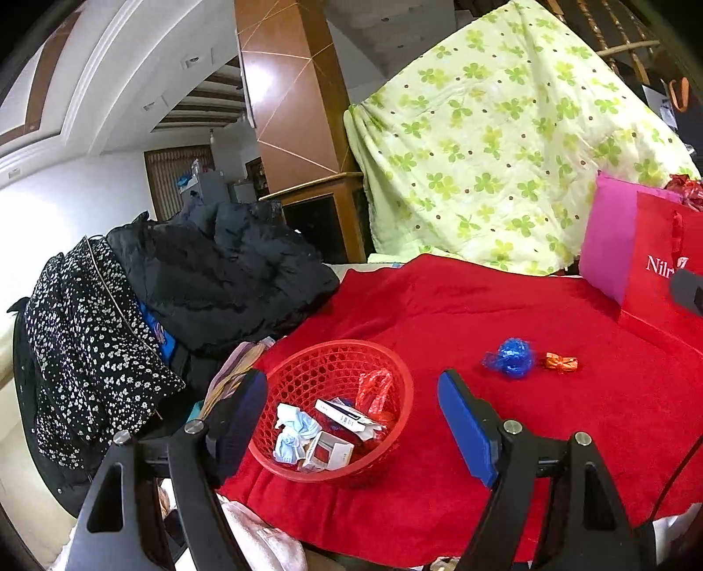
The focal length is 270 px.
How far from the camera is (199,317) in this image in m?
0.505

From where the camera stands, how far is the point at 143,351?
39.9 centimetres

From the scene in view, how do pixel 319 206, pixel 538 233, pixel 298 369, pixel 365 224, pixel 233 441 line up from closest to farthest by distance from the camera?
pixel 233 441
pixel 298 369
pixel 538 233
pixel 319 206
pixel 365 224

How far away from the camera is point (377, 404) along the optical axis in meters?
0.362

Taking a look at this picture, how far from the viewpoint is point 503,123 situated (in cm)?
81.9

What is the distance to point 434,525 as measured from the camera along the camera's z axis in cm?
25.1

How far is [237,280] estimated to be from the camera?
0.704 meters

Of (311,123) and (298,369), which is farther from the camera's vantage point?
(311,123)

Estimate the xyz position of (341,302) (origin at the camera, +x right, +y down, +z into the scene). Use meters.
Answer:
(-0.029, 0.003, 0.829)

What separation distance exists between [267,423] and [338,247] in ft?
2.986

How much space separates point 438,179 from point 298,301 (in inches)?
31.25

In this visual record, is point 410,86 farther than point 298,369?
Yes

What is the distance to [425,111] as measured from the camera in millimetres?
936

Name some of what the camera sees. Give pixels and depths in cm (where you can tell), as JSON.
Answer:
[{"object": "orange wrapper", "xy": [561, 363], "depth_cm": 38.3}, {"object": "clover-print sheet", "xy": [505, 145], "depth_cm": 85.7}, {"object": "red cloth", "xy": [483, 308], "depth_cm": 67.5}, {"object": "flowered garment", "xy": [88, 351]}, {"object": "red paper bag", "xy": [664, 281]}, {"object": "red mesh basket", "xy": [308, 365]}]

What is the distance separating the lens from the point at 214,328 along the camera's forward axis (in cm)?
51.9

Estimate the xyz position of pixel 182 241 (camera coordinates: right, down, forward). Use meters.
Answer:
(-0.498, -0.178, 0.669)

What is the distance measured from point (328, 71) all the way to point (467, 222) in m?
0.958

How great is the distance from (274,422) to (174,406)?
0.842 ft
